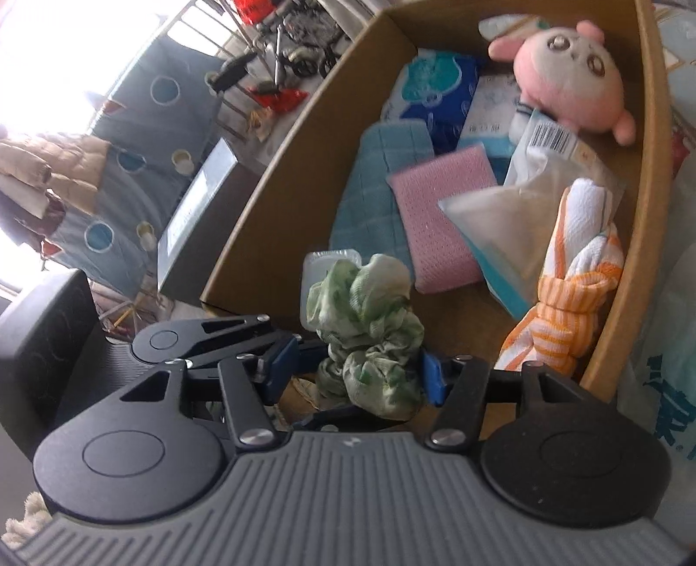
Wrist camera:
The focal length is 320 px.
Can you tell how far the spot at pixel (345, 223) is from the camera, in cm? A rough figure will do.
Approximately 32 cm
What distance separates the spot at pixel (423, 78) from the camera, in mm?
Approximately 315 mm
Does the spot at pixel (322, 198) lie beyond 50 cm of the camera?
No
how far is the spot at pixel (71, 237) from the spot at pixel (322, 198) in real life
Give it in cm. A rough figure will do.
Approximately 231 cm
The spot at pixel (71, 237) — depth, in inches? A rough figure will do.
Approximately 64 in
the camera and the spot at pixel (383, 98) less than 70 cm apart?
Yes
